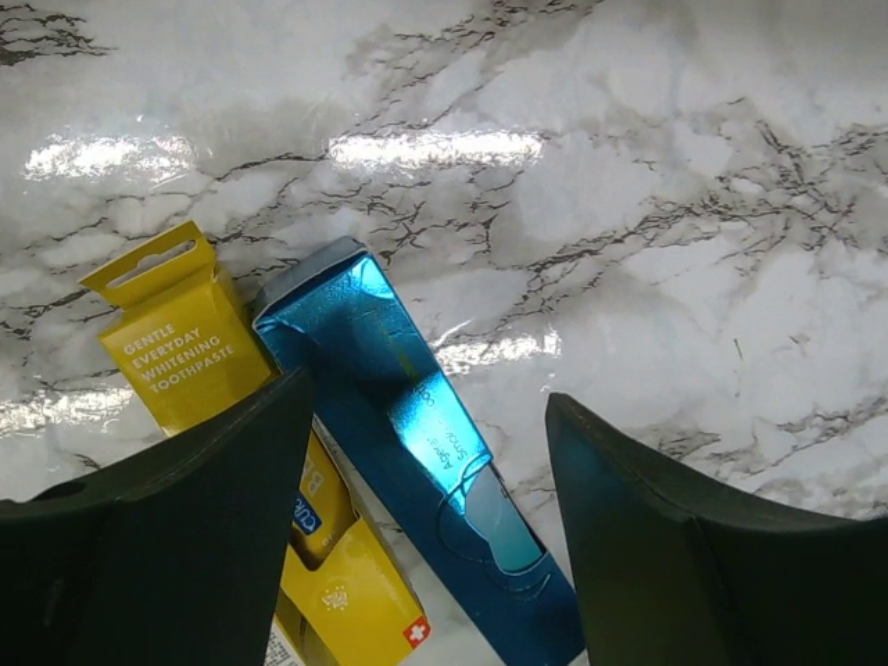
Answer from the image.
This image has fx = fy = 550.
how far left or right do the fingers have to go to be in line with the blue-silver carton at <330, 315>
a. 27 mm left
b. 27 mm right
a
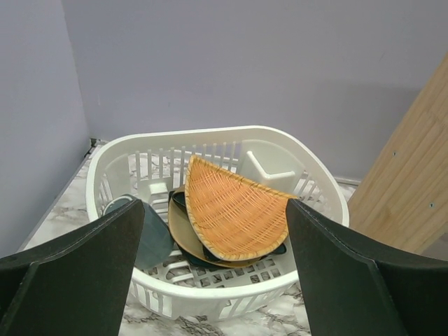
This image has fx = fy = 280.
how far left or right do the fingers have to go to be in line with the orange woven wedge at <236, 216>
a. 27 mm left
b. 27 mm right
b
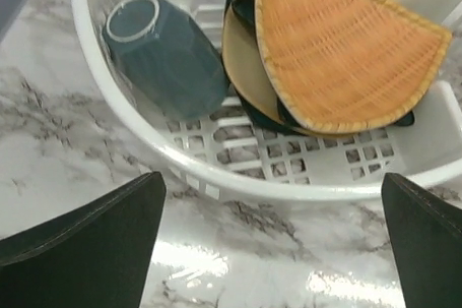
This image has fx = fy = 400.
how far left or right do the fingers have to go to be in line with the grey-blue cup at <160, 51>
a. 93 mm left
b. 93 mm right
a
